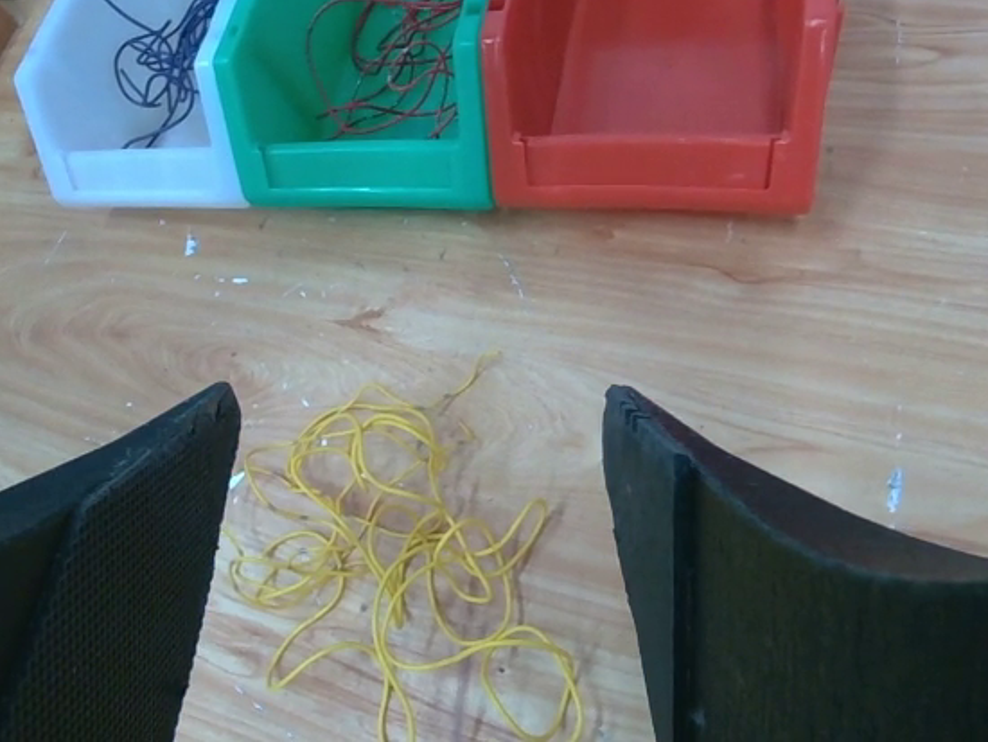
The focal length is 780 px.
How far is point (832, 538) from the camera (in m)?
0.08
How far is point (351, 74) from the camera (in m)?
0.41
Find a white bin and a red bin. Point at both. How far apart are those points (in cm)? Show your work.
White bin: at (87, 121), depth ≈ 40.5 cm
Red bin: at (663, 13), depth ≈ 36.5 cm
Offset in the image plane ≈ 29.6 cm
Depth offset = 40.5 - 36.5 = 4.0 cm
Distance = √(offset in the image plane² + depth offset²) = √(29.6² + 4.0²) = 29.9 cm
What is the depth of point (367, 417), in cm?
32.6
